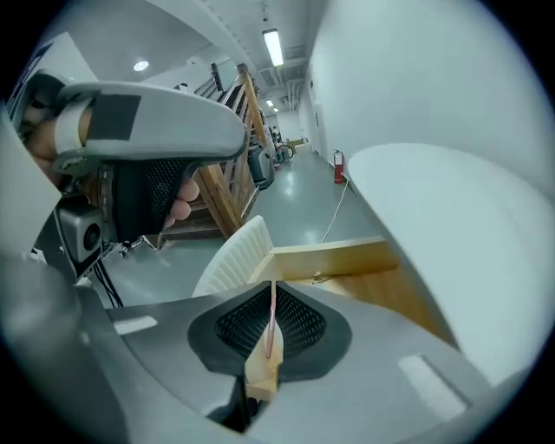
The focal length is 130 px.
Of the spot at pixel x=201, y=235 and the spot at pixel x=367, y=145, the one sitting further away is the spot at pixel x=201, y=235.
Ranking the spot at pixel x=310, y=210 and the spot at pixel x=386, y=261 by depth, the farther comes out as the spot at pixel x=310, y=210.
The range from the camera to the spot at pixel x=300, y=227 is 1.2 meters.
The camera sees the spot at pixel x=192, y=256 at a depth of 1.3 meters.
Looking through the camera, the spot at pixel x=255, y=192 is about 1.9 meters away.
